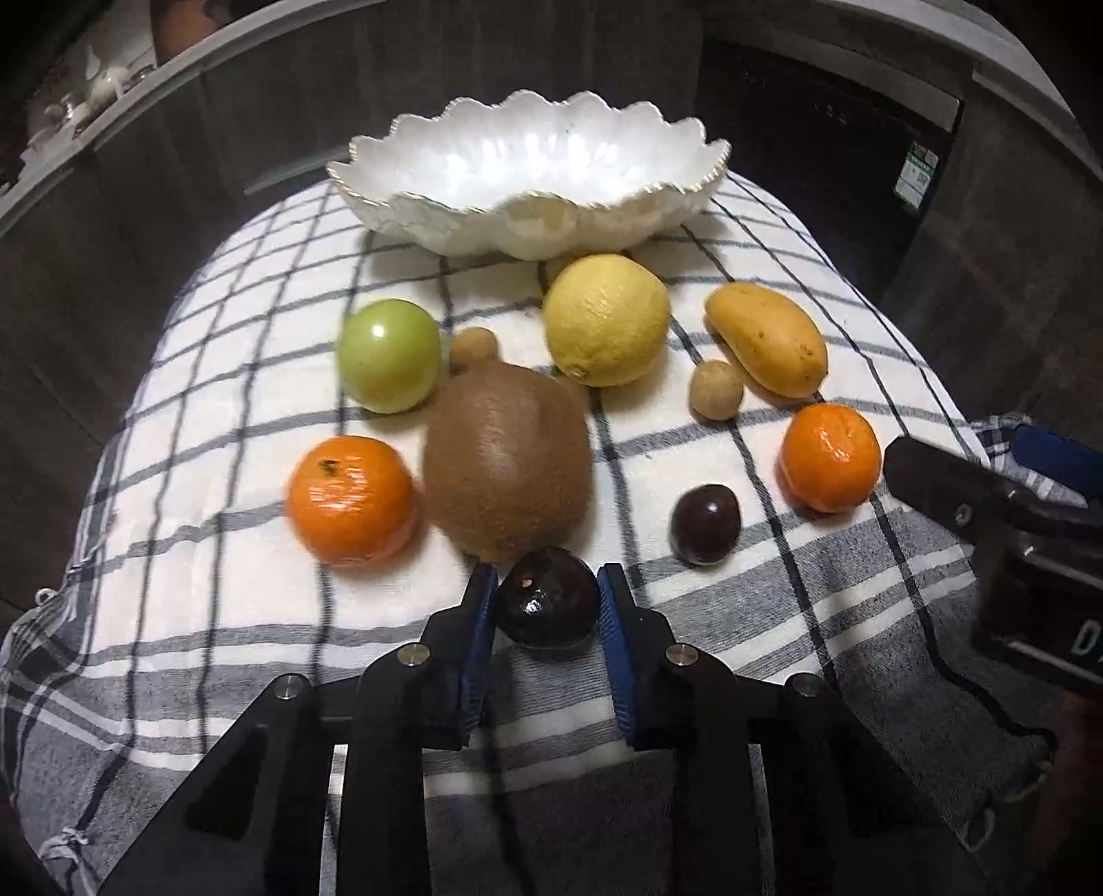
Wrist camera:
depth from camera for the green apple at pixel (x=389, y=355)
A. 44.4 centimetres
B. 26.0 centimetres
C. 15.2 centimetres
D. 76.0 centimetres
C
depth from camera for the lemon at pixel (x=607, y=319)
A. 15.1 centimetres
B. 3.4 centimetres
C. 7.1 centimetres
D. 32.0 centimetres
A
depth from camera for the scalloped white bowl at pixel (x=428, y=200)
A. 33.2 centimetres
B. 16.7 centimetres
B
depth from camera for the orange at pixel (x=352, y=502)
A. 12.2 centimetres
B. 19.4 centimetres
A
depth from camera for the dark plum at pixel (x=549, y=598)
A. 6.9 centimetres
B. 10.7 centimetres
B
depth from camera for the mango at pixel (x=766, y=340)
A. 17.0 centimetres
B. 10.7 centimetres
A
